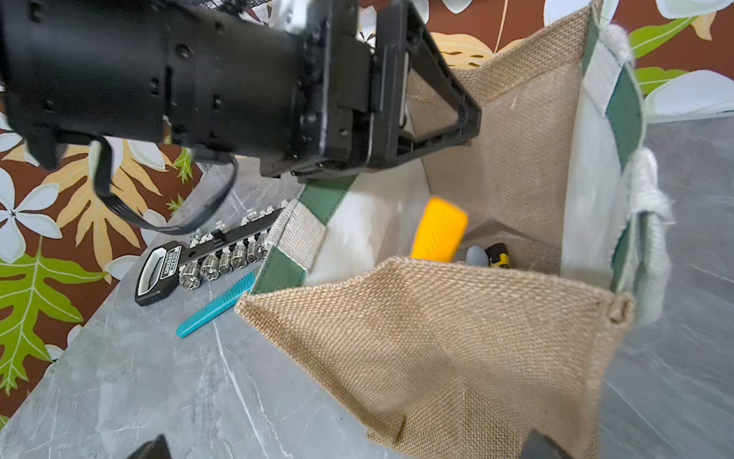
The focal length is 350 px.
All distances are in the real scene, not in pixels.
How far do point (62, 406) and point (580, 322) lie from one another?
2.162 ft

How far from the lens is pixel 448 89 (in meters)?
0.19

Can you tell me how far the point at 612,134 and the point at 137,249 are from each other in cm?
83.1

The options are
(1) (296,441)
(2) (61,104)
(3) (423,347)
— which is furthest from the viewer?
(1) (296,441)

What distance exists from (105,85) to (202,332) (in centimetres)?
43.1

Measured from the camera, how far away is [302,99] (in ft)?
0.54

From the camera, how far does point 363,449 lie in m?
0.33

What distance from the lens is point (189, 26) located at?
0.14 metres

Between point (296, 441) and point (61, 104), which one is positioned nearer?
point (61, 104)

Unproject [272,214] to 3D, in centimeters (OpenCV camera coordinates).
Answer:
(-16.7, -2.3, 60.5)

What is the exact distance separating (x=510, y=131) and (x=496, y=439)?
0.23 metres

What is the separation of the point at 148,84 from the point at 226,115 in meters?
0.03

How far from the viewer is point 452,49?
562 mm

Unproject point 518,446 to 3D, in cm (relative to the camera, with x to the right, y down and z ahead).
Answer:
(11.5, 15.5, 26.9)

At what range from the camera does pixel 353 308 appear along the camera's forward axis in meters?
0.18

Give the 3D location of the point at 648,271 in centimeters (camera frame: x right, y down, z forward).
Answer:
(11.7, 1.7, 15.8)

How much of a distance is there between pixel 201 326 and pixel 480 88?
1.495 ft

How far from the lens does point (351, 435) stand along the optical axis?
0.34 m

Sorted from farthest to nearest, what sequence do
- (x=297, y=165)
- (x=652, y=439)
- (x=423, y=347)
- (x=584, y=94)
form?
(x=652, y=439) → (x=584, y=94) → (x=423, y=347) → (x=297, y=165)

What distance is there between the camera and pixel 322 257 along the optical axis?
24.0 centimetres

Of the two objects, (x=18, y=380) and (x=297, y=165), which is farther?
(x=18, y=380)

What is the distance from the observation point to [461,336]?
0.20m

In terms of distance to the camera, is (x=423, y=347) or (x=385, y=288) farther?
(x=423, y=347)
